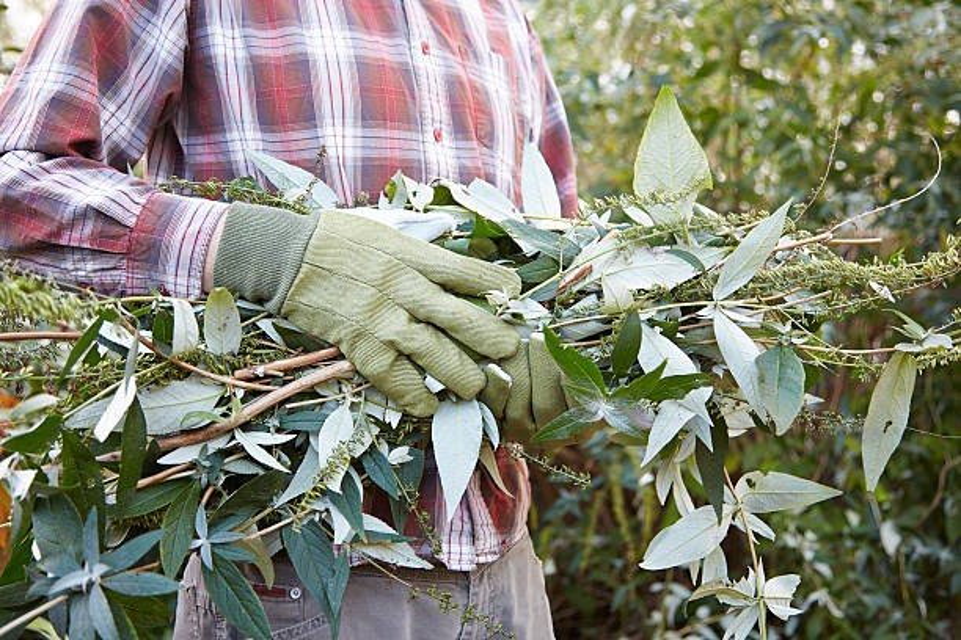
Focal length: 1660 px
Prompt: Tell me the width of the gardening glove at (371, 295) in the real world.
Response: 0.1m

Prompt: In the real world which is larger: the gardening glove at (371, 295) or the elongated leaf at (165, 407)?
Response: the gardening glove

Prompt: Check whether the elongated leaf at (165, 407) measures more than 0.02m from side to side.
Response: yep

